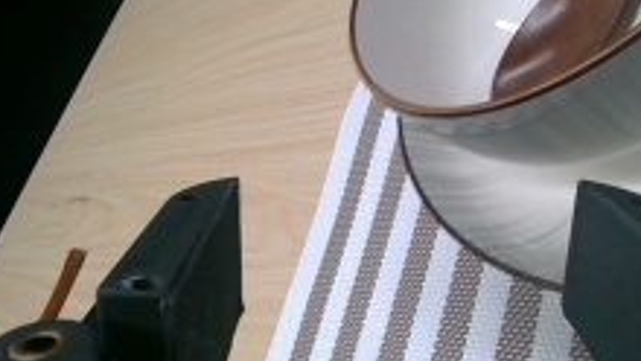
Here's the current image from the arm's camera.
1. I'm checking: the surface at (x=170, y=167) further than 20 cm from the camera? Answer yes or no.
yes
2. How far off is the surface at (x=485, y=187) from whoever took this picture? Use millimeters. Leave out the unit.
192
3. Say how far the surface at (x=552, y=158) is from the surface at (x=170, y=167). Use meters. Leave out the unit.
0.314
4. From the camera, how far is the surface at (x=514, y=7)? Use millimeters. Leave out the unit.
191
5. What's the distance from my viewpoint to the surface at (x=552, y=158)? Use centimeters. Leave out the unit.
14.0
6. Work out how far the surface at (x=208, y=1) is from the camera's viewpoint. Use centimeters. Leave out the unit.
52.0
